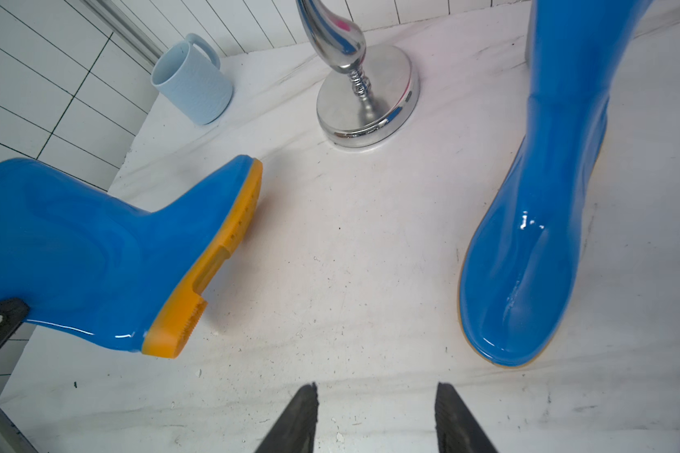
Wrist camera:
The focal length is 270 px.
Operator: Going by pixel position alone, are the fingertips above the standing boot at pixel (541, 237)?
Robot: no
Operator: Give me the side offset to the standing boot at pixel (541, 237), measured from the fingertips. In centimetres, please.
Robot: right by 11.7 cm
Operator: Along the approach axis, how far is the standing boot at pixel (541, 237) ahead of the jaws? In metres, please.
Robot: 0.115 m
